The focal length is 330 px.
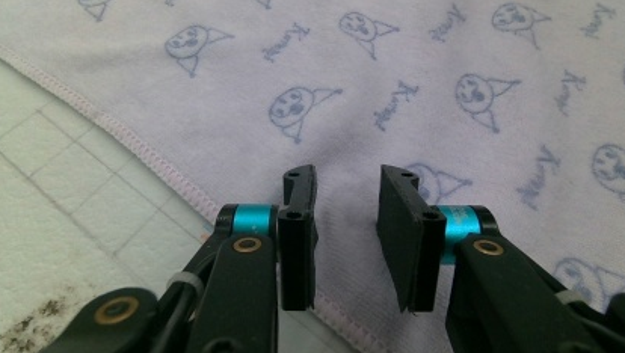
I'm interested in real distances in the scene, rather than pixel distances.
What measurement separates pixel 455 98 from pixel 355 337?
10.2cm

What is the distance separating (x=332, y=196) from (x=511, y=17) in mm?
138

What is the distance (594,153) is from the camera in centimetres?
12.4

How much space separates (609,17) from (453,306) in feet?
0.587

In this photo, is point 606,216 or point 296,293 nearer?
point 296,293

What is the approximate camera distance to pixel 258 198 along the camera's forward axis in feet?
0.365

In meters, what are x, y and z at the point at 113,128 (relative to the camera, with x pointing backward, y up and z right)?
(-0.129, 0.019, -0.078)

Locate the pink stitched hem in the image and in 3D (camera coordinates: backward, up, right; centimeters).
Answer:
(138, 151), at (-12.5, 0.9, -6.6)

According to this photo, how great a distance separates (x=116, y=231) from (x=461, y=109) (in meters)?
0.138

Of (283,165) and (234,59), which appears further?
(234,59)

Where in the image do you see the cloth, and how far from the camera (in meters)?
(449, 94), 0.138 meters

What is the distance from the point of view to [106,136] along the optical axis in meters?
0.128

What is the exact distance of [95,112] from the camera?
0.132 meters

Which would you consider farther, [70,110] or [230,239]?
[70,110]

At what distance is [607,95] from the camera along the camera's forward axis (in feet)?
0.448

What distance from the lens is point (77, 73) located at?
0.141 m

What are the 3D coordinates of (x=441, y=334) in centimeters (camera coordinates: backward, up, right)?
(-9.4, -4.6, 3.8)

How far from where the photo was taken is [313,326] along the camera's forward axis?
0.098m

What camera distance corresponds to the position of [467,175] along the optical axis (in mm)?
121
